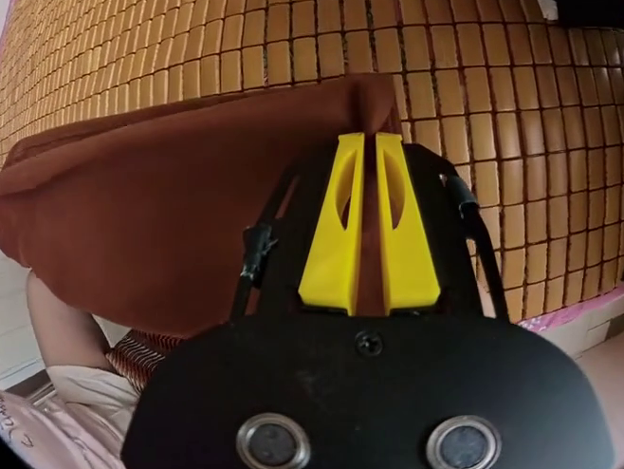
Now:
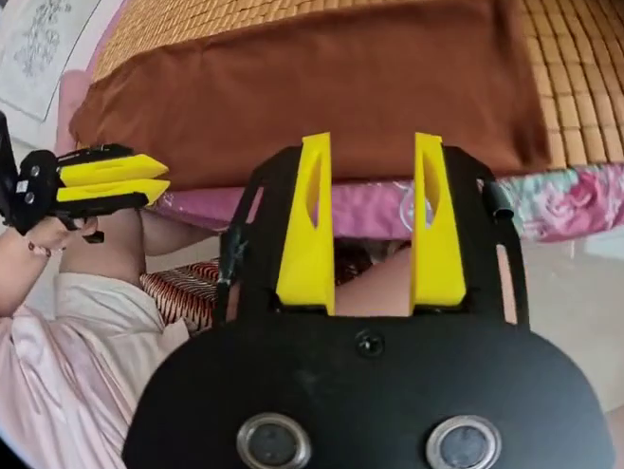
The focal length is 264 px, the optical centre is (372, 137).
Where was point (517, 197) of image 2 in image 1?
hidden
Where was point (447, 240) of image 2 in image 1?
moved
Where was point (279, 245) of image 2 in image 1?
on the gripper
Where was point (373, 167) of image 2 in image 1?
hidden
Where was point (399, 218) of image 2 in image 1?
hidden
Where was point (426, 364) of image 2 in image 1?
on the gripper
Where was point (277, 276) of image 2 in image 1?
on the gripper
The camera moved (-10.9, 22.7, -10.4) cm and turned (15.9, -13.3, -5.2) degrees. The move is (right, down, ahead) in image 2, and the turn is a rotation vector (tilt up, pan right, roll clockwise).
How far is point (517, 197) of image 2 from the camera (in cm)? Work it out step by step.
In image 1: hidden, so can't triangulate
Depth ≈ 25.7 cm
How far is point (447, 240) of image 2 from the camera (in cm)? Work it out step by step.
In image 1: it moved, so can't triangulate
Depth ≈ 7.2 cm
